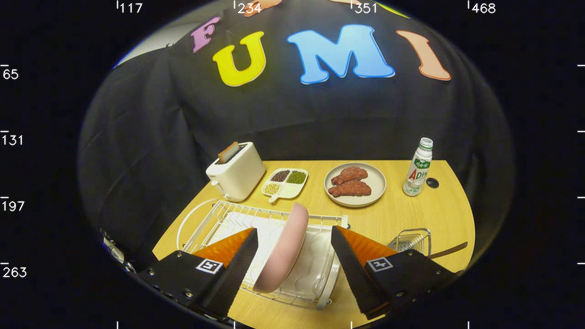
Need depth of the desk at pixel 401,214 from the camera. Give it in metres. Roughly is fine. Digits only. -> 0.31
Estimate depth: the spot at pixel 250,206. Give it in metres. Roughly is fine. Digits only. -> 0.50
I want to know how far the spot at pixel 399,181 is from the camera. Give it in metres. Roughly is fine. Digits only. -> 0.42
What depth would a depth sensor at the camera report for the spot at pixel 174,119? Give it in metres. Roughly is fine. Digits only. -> 0.68
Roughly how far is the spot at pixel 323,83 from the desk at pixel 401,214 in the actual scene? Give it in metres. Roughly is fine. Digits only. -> 0.56
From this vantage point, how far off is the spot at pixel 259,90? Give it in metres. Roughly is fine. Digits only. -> 0.54
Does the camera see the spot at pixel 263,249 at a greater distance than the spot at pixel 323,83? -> no
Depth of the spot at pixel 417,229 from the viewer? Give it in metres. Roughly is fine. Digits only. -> 0.20
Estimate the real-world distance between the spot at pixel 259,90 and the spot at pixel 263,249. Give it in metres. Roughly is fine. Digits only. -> 0.67
